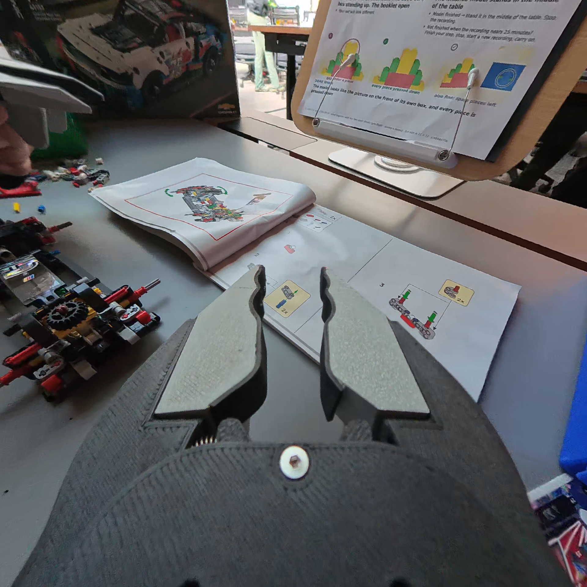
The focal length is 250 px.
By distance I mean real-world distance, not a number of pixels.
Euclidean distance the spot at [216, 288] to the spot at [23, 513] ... 18.1 centimetres
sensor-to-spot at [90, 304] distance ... 17.6 centimetres
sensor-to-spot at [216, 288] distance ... 24.6 centimetres
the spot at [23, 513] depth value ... 13.3 centimetres
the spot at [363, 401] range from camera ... 6.5 centimetres
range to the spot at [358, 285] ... 24.7 centimetres
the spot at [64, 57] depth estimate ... 53.1 centimetres
